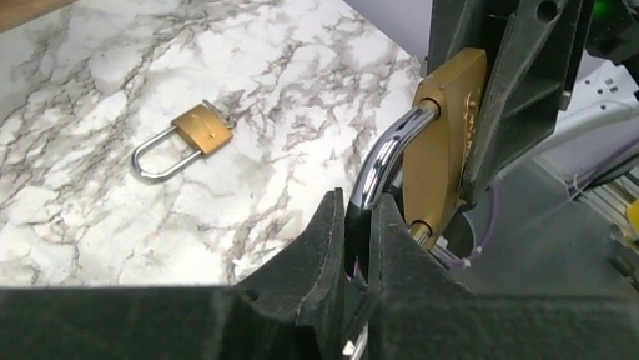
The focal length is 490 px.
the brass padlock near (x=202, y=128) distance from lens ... 22.6 inches
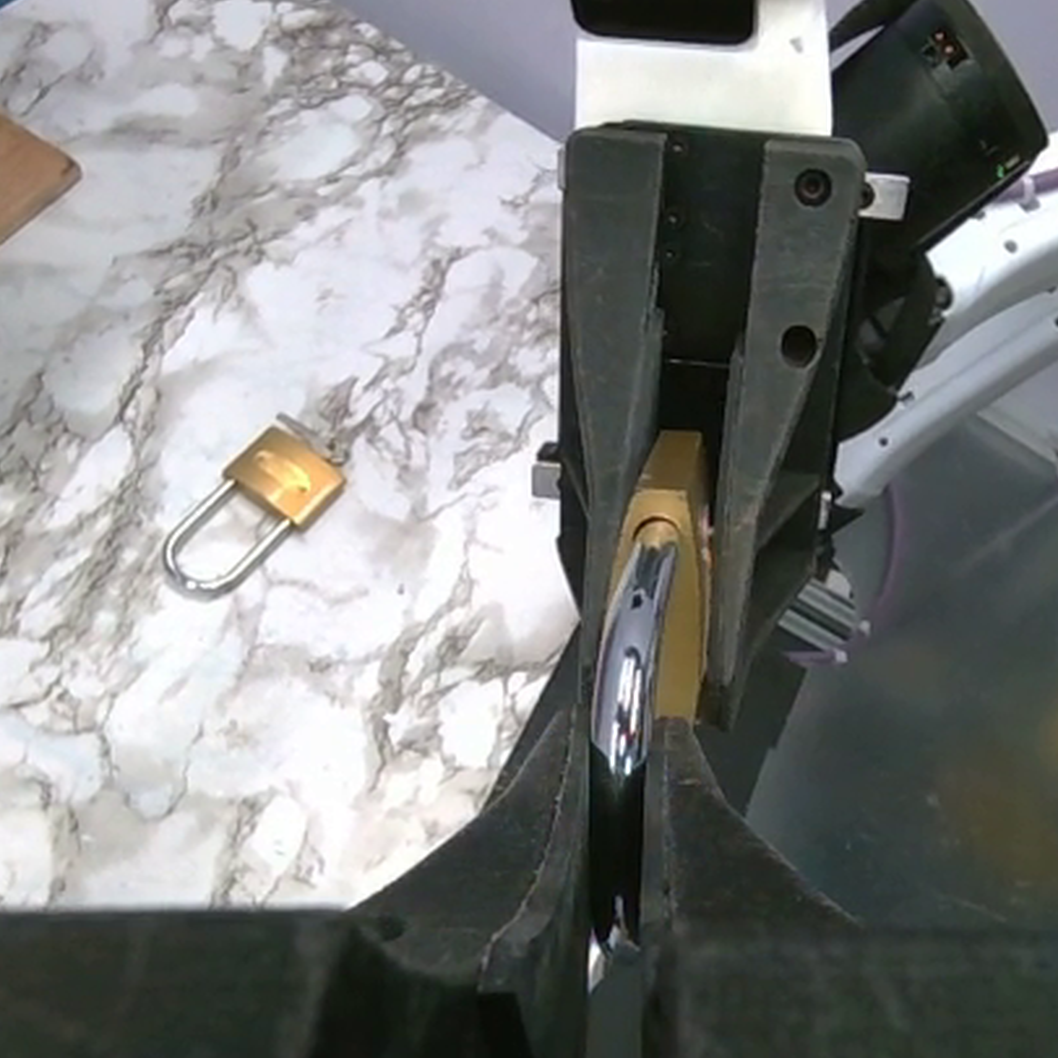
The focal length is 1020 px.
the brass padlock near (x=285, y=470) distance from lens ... 24.4 inches
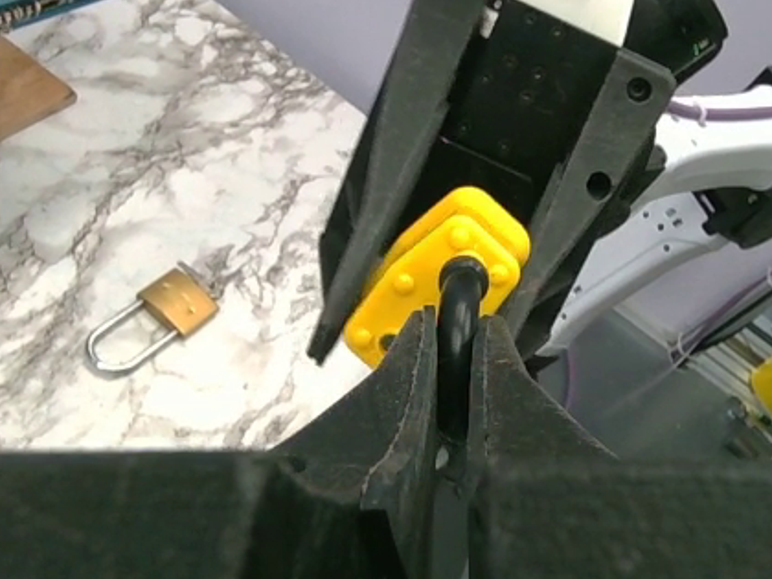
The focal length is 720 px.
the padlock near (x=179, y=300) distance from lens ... 25.6 inches
